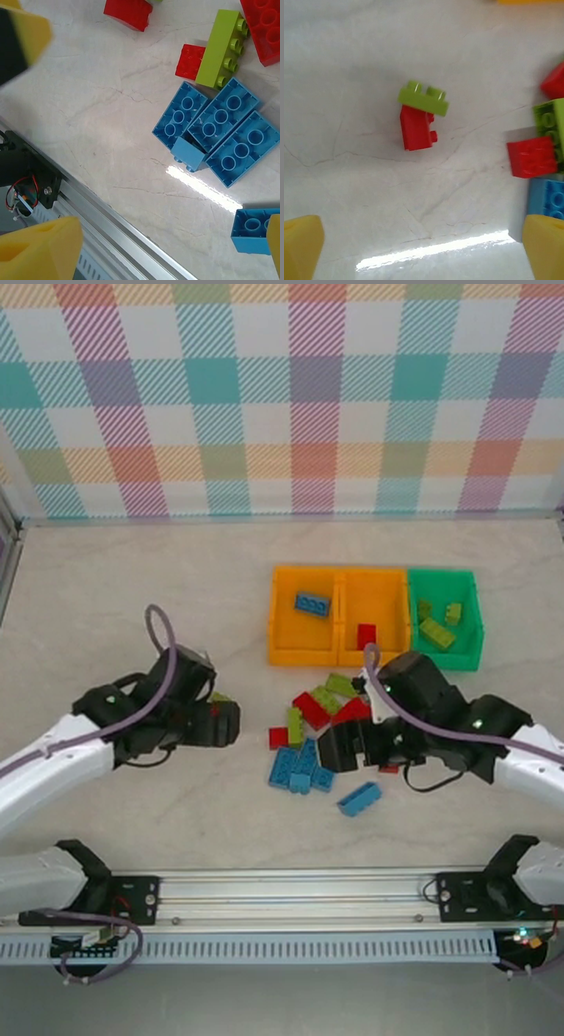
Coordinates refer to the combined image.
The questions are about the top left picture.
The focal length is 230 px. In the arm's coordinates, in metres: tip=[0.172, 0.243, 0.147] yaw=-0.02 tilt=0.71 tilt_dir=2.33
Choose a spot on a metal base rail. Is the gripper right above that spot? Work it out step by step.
Metal base rail: at (103, 216)
Where the gripper would land: (251, 181)
Offset right in the picture ~ -0.205 m
Offset up in the picture ~ -0.063 m
Picture right, in the arm's axes = (cos(yaw), sin(yaw)) = (cos(-0.02), sin(-0.02)) = (1.000, -0.020)
Picture up, in the arm's axes = (-sin(yaw), cos(yaw)) = (0.020, 1.000)
Move = offset right * picture right + offset up * picture up = -0.205 * (1.000, -0.020) + (-0.063) * (0.020, 1.000) = (-0.206, -0.059) m
Goal = tip + move = (0.172, 0.243) + (-0.206, -0.059) = (-0.034, 0.184) m
Distance to move = sqrt((-0.206)**2 + (-0.059)**2) = 0.214 m
Lined up (within 0.02 m)? 0.214 >= 0.02, so no
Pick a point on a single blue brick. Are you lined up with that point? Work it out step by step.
Single blue brick: at (251, 230)
Where the gripper would land: (251, 181)
Offset right in the picture ~ 0.005 m
Offset up in the picture ~ -0.036 m
Picture right, in the arm's axes = (cos(yaw), sin(yaw)) = (cos(-0.02), sin(-0.02)) = (1.000, -0.020)
Picture up, in the arm's axes = (-sin(yaw), cos(yaw)) = (0.020, 1.000)
Move = offset right * picture right + offset up * picture up = 0.005 * (1.000, -0.020) + (-0.036) * (0.020, 1.000) = (0.004, -0.036) m
Goal = tip + move = (0.172, 0.243) + (0.004, -0.036) = (0.176, 0.207) m
Distance to move = sqrt(0.004**2 + (-0.036)**2) = 0.036 m
Lined up (within 0.02 m)? 0.036 >= 0.02, so no
